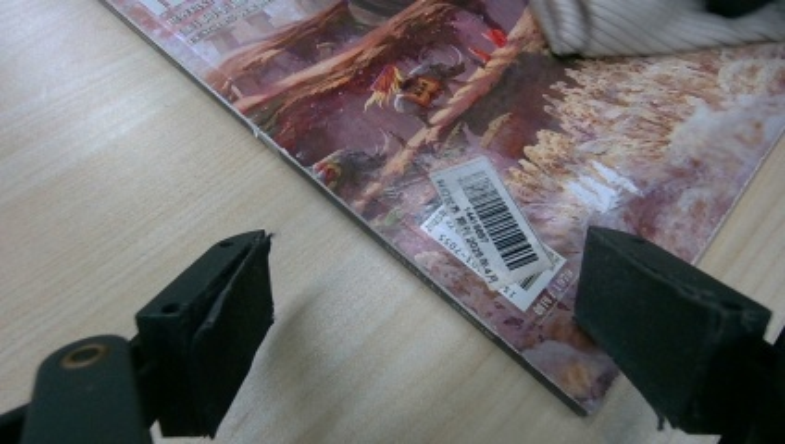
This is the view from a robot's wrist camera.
**In the image, is the barcode sticker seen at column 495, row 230 down or up with respect to the magazine?**
down

**Does the width of the barcode sticker fall short of 4cm? Yes or no?**
yes

